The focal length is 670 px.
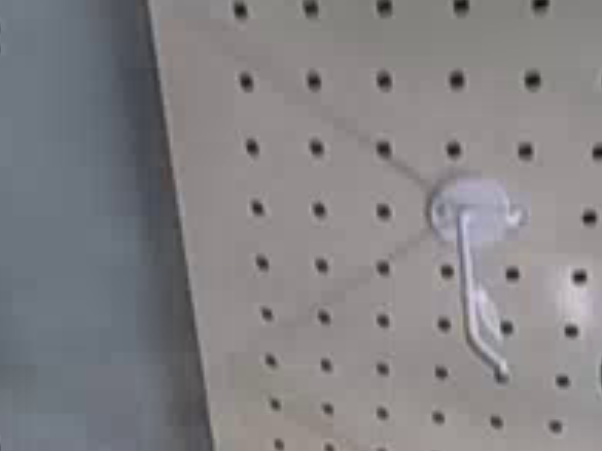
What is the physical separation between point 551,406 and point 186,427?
0.221 meters

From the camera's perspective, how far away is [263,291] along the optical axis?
0.330 meters

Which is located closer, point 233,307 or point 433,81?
point 433,81

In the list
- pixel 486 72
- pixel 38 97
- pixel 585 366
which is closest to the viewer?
pixel 486 72

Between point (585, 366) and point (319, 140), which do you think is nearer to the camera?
point (319, 140)

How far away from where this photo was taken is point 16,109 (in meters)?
0.345

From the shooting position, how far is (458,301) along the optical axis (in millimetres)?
312

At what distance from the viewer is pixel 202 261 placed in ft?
1.080

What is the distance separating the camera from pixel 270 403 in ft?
1.185

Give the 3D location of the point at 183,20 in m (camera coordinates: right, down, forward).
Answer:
(-0.048, -0.085, 0.279)

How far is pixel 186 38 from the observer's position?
28.2cm

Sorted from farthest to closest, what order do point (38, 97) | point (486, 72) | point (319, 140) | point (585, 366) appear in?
point (38, 97), point (585, 366), point (319, 140), point (486, 72)

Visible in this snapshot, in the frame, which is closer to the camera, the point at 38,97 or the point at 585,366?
the point at 585,366

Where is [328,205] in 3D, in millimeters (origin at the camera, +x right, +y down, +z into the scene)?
(12, -9, 303)

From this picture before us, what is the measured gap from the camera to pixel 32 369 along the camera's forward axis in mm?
424

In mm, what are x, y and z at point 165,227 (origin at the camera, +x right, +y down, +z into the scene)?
(-73, 1, 359)

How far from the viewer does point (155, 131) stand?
33.6cm

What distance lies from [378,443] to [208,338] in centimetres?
10.8

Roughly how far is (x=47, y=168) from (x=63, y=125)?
2.8 cm

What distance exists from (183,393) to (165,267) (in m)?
0.090

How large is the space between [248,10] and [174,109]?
0.055 meters

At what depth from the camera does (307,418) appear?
361mm

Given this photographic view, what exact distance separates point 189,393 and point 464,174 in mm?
223
